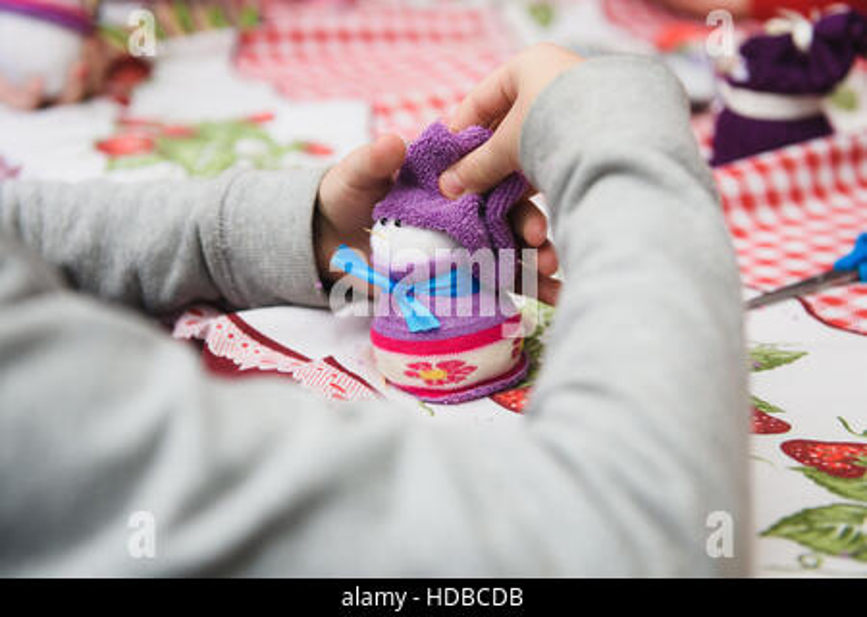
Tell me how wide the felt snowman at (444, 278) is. ~3.0in
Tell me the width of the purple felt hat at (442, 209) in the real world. ~2.2in
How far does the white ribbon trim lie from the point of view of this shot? ~35.2in
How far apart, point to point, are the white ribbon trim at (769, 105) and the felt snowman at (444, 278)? ~17.3in
